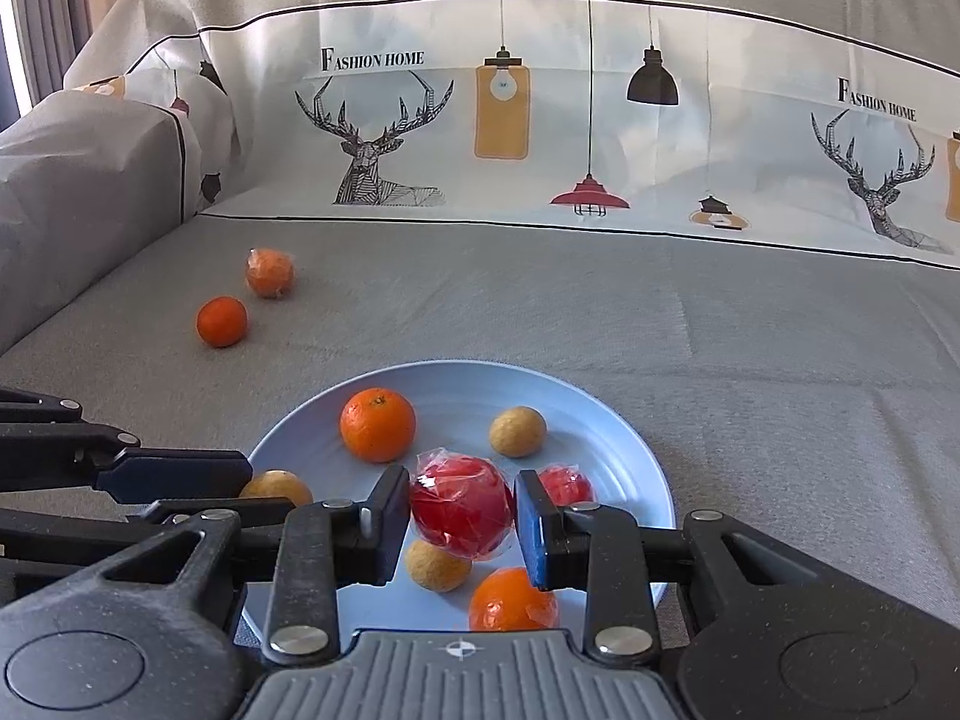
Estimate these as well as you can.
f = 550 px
(1) If the orange at 376,423 stays put, which way does the plastic-wrapped red fruit at 563,480 go to reach it, right or left?
Solution: left
(2) width of the orange at 376,423 less than 0.018 m? Reply YES or NO.
Solution: NO
